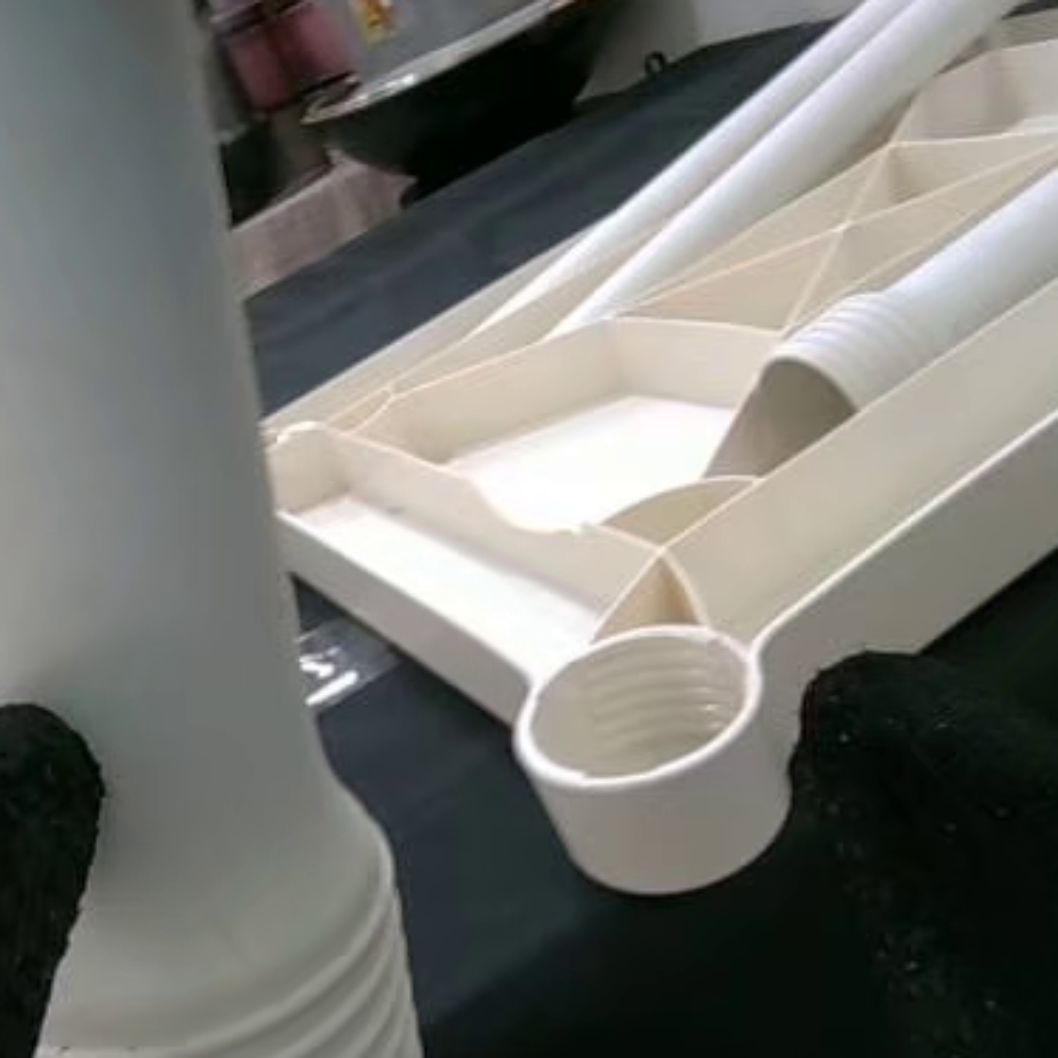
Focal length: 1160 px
(1) what depth is the empty threaded corner socket at 635,734 at
Solution: 244 mm
(2) Does the empty threaded corner socket at 635,734 surpass 20 mm in width? Answer yes or no.
Solution: Yes
